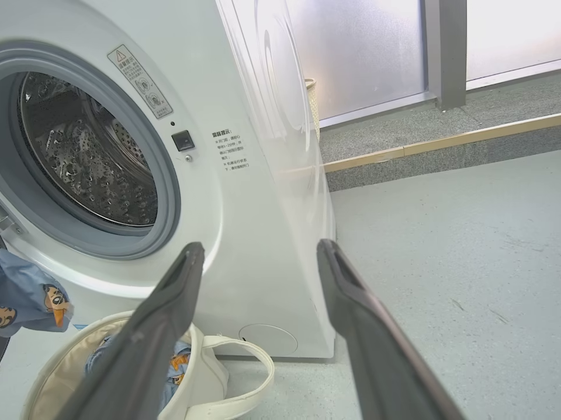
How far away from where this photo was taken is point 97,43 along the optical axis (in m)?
0.283

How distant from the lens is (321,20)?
1.134 m

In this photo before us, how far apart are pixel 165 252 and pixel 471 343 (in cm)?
56.1

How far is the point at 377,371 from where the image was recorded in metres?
0.066

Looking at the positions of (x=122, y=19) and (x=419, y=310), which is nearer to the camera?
(x=122, y=19)

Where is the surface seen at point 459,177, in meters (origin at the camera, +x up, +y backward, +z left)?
(0.103, -0.951, -0.569)

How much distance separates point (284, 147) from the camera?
38.7cm

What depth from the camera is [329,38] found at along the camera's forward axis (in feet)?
3.837

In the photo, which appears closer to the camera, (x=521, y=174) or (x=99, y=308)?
(x=99, y=308)

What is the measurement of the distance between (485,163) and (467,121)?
15.0 centimetres

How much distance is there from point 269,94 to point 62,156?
1.496ft

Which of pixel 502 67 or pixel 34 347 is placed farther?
pixel 502 67

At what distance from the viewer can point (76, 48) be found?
289 millimetres

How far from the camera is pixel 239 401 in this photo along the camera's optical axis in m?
0.356

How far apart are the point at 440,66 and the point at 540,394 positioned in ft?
3.396

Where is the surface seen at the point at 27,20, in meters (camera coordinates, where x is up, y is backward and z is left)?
(0.205, -0.274, 0.270)

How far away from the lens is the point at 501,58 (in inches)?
42.58

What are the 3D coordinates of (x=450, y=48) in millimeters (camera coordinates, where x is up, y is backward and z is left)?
(566, -1025, -593)

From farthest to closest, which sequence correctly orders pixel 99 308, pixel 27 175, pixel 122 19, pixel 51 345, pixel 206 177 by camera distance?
pixel 51 345 → pixel 99 308 → pixel 27 175 → pixel 206 177 → pixel 122 19

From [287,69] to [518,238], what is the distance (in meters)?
0.664

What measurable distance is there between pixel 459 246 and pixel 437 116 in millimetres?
581

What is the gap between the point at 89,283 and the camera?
0.525 metres

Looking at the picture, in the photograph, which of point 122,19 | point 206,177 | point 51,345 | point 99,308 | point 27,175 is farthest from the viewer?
point 51,345
